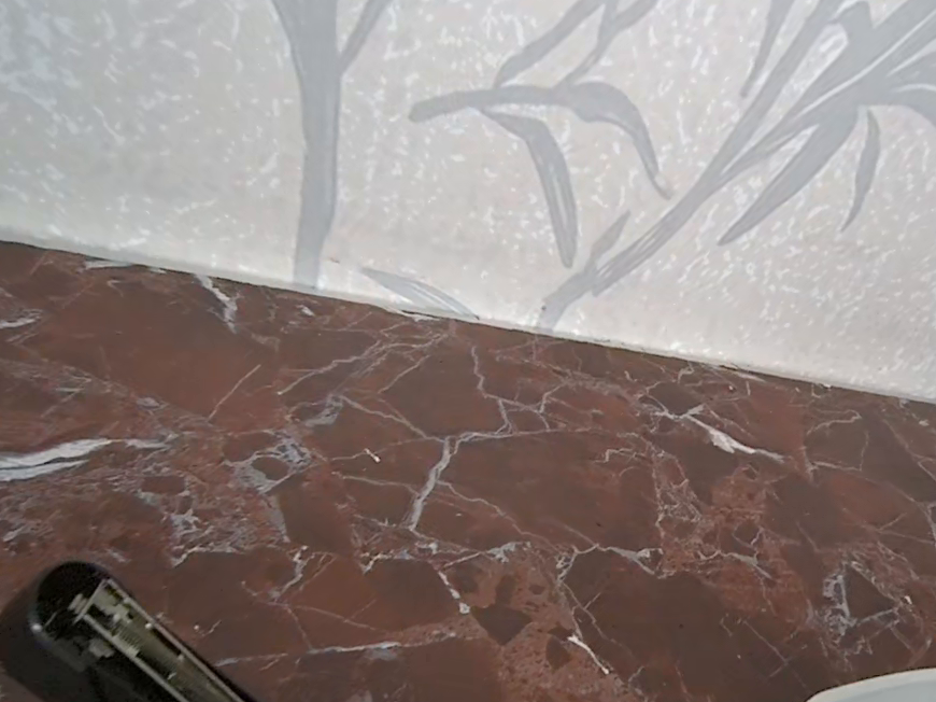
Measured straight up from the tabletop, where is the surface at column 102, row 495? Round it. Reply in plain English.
Measured up from the tabletop, the surface at column 102, row 495 is at 0.00 metres.

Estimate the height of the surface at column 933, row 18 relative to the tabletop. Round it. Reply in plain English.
The surface at column 933, row 18 is 0.28 metres above the tabletop.

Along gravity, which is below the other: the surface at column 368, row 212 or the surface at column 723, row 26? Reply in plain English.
Of the surface at column 368, row 212 and the surface at column 723, row 26, the surface at column 368, row 212 is lower.

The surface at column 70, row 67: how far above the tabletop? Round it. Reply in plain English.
The surface at column 70, row 67 is 0.10 metres above the tabletop.

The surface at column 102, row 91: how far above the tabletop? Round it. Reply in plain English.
The surface at column 102, row 91 is 0.09 metres above the tabletop.

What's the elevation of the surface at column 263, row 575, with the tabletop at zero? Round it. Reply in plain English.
Measured up from the tabletop, the surface at column 263, row 575 is at 0.00 metres.

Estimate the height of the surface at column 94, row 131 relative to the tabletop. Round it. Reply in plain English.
Measured up from the tabletop, the surface at column 94, row 131 is at 0.06 metres.

